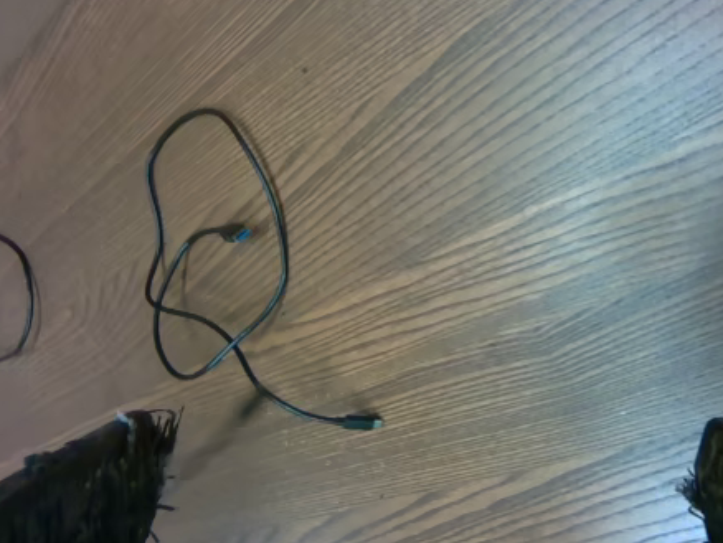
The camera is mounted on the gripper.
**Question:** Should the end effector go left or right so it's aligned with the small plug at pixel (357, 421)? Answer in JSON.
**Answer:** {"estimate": "left"}

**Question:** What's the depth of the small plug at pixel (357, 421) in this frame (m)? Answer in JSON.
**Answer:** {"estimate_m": 0.43}

